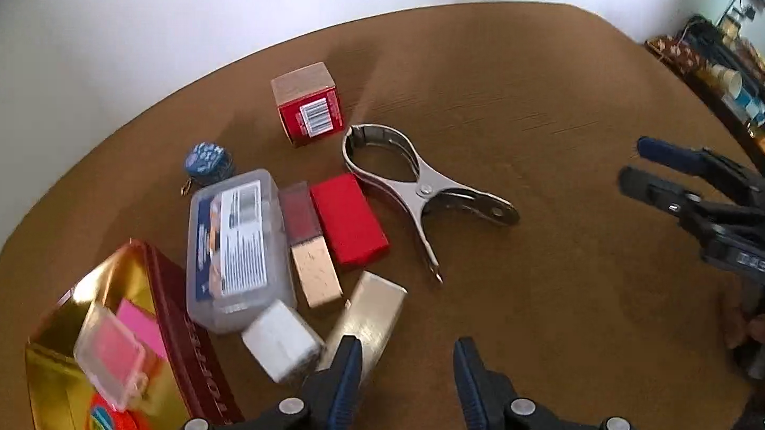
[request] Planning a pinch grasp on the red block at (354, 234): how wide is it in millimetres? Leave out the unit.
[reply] 29
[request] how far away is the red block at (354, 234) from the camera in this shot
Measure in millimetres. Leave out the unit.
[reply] 179
